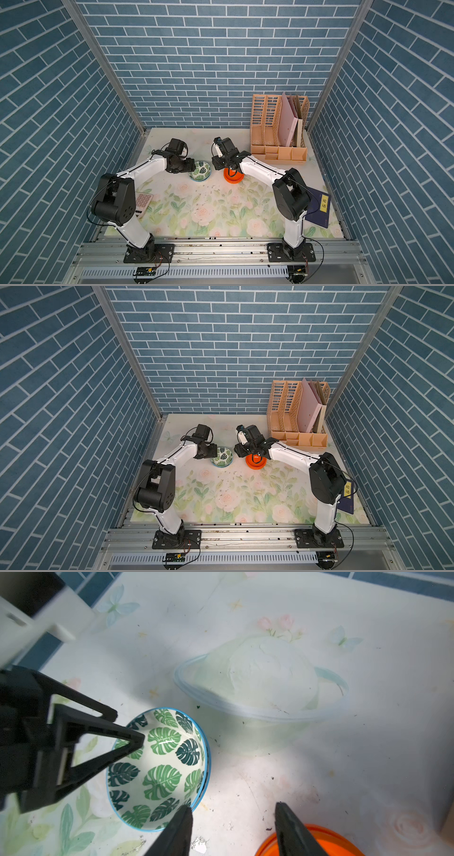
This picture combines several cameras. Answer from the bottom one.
Checking: how far is the leaf bowl at (159,768) from my camera right now? Use centimeters. Roughly is fine. Reply in plain English. It's roughly 22 cm from the lens.
Lateral offset direction of the leaf bowl at (159,768) relative to the TCP: left or right? Reply in plain English. Going by the photo, left.
